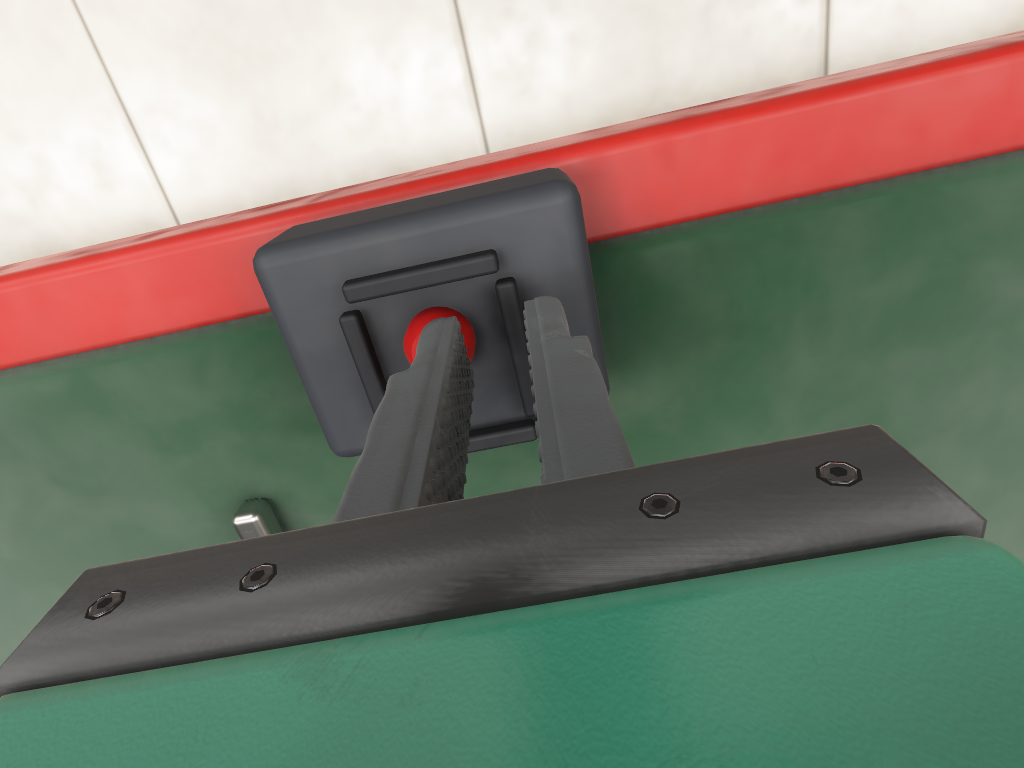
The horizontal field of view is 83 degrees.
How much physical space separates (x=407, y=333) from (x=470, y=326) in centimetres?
2.5

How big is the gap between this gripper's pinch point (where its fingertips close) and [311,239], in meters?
0.089

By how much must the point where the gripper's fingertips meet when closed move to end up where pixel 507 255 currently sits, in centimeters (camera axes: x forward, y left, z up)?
(3.3, -0.3, 3.5)

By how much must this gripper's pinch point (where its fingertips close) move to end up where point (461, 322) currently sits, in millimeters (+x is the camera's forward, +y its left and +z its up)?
(36, 15, 10)

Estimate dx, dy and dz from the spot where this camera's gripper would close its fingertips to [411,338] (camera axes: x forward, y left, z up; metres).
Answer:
(0.035, 0.034, 0.004)

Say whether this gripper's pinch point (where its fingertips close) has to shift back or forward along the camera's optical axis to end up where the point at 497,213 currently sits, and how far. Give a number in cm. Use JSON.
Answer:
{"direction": "forward", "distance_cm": 2.6}

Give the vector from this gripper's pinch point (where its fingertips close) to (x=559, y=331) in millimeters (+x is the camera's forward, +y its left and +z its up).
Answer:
(-35, -17, 0)

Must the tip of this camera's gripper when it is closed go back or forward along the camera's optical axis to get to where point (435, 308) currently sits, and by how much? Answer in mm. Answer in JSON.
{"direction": "forward", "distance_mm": 40}

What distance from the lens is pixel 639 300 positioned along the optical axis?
280mm

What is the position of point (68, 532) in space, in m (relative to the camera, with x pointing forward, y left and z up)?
(0.338, 0.261, -0.087)

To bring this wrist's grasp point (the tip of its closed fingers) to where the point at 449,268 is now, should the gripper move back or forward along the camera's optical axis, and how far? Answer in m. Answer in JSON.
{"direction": "forward", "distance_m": 0.027}

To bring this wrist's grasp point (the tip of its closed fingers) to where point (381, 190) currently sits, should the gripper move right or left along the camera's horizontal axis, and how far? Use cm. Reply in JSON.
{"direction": "left", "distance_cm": 5.6}

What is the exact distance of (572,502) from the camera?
72 mm

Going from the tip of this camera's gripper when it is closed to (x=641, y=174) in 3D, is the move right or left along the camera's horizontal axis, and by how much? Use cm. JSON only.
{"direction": "right", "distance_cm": 6.4}

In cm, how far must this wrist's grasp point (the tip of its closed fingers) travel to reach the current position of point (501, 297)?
3.8

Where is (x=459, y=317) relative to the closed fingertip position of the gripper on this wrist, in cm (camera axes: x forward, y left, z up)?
(3.8, 1.6, 1.2)

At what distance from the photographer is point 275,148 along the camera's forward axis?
1.029 m

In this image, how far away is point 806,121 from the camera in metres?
0.254
